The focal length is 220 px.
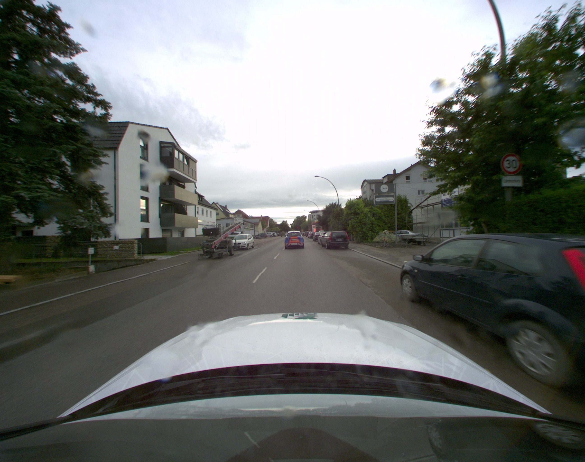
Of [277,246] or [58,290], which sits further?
[277,246]

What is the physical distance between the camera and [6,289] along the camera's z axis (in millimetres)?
6632

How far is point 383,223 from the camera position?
75.6 feet

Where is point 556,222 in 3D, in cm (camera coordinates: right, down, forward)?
(594, -17, 501)

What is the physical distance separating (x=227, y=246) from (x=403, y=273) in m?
12.3

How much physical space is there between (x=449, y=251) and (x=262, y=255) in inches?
477

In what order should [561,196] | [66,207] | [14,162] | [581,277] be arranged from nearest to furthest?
1. [581,277]
2. [561,196]
3. [14,162]
4. [66,207]

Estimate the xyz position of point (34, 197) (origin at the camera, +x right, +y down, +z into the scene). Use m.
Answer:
(-8.13, -1.00, 6.79)

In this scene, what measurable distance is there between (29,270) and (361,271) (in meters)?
12.4

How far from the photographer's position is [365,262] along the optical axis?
397 inches

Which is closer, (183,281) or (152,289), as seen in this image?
(152,289)

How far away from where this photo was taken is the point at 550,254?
2.20 meters

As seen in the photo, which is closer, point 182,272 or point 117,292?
point 117,292

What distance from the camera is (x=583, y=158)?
570 centimetres

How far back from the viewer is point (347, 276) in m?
6.91

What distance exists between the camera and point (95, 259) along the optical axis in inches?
475

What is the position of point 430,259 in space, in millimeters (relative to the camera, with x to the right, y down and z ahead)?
(2459, 539, 4022)

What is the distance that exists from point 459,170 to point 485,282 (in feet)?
17.7

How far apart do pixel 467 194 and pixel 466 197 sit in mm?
1218

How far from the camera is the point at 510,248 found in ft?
8.94

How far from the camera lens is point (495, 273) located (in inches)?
105

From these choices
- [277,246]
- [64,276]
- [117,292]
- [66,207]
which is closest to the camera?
[117,292]

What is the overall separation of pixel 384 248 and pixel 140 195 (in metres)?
20.7
